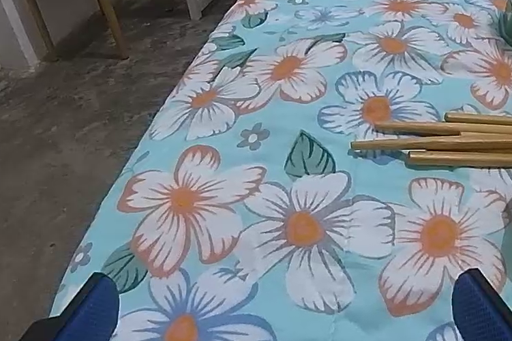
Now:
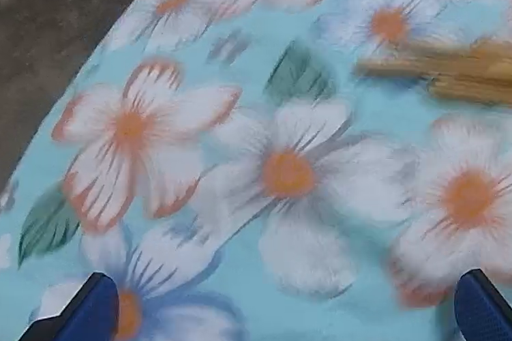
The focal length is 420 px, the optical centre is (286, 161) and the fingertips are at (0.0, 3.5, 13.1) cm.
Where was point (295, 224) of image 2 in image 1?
[309, 263]
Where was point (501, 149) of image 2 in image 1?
[463, 199]
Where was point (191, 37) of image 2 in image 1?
[223, 128]
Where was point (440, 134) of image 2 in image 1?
[415, 192]
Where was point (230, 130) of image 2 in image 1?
[258, 199]
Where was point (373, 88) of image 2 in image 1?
[364, 162]
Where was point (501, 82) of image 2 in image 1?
[464, 148]
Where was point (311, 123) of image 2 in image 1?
[318, 192]
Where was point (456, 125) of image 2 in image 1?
[428, 185]
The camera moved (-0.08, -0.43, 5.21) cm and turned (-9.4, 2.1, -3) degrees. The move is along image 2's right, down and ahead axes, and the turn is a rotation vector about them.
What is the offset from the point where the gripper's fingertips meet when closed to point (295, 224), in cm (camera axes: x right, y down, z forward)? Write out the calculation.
In image 1: (309, 263)
Lens distortion: too large to triangulate
Estimated depth: about 12.4 cm
Right of the camera = (x - centre x) * depth / focal length = (295 - 286) * 12.4 / 420 = 0.3 cm
Down from the camera = (y - centre y) * depth / focal length = (224 - 161) * 12.4 / 420 = 1.9 cm
Offset = (right, down, depth) - fingertips = (0.3, 1.9, 12.4) - (0.0, 3.5, 13.1) = (0.3, -1.6, -0.7) cm
Between the fingers? maybe
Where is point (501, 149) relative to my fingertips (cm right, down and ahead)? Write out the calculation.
In image 1: (463, 199)
Lens distortion: too large to triangulate
Estimated depth: about 13.7 cm
Right of the camera: about 7.7 cm
Down from the camera: about -0.4 cm
Offset = (right, down, depth) - fingertips = (7.7, -0.4, 13.7) - (0.0, 3.5, 13.1) = (7.7, -3.9, 0.6) cm
Between the fingers? no
